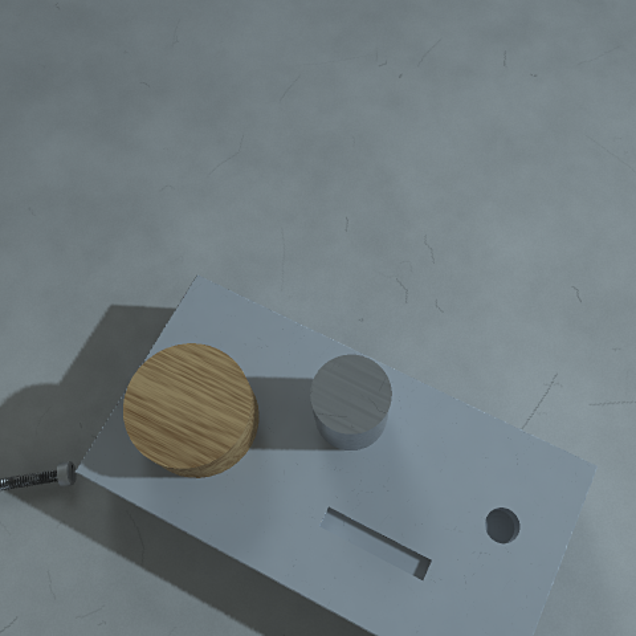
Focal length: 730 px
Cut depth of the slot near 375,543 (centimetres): 0.4
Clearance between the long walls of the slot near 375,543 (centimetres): 0.9
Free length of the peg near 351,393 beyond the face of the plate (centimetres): 3.7
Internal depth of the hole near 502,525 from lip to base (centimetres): 1.1
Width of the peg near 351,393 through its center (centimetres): 3.1
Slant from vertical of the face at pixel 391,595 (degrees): 90
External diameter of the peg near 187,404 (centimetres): 5.0
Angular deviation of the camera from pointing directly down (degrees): 20
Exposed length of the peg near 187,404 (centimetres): 2.8
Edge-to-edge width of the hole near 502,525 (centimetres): 1.4
